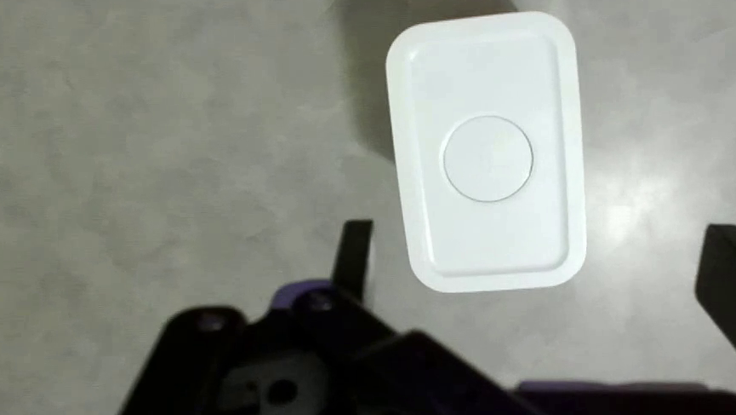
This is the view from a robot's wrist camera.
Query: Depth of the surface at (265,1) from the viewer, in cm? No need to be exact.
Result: 51
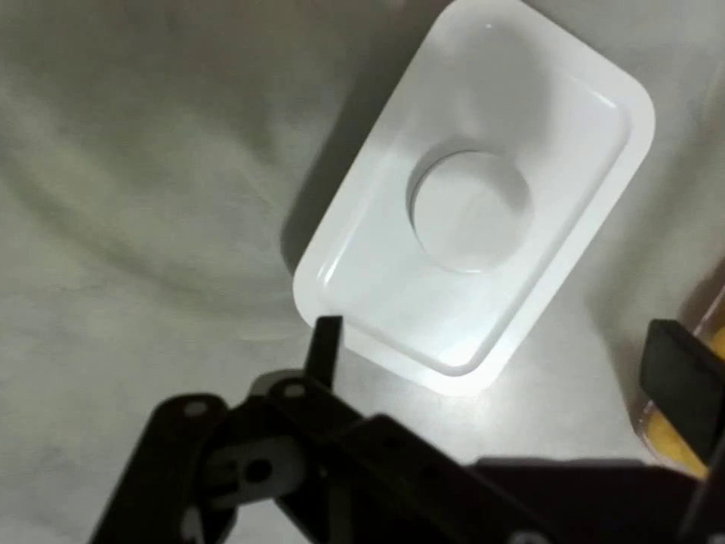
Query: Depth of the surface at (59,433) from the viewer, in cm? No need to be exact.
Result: 30
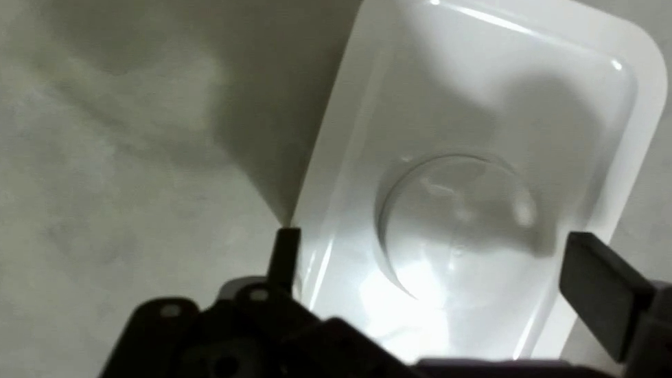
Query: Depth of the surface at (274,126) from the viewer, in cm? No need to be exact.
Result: 32
